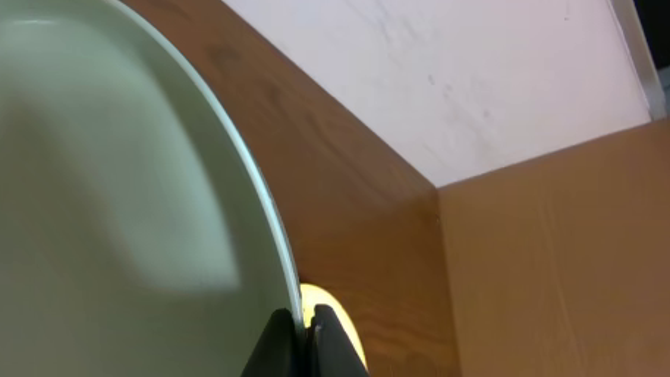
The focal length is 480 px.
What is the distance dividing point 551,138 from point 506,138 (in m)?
0.075

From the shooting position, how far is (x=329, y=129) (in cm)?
68.7

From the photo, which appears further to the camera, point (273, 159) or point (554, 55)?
point (554, 55)

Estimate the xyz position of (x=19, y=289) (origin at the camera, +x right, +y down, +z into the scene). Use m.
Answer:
(-0.094, 0.030, 0.134)

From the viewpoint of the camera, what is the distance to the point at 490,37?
0.642 m

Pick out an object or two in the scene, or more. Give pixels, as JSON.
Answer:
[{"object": "pale mint plate", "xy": [31, 232]}]

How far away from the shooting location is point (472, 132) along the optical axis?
0.808 meters

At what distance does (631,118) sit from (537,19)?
28.5 cm

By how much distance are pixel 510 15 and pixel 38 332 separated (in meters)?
0.626

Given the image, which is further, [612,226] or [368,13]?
[612,226]

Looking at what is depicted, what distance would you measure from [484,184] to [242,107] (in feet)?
1.732

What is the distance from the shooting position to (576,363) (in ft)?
2.264

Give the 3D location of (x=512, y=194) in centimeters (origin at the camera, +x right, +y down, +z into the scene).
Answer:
(30.5, 0.9, 85.8)

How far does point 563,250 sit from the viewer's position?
0.765m

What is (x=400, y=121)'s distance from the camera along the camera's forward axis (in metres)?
0.777

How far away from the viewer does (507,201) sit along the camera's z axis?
33.70 inches

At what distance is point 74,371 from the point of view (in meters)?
0.132
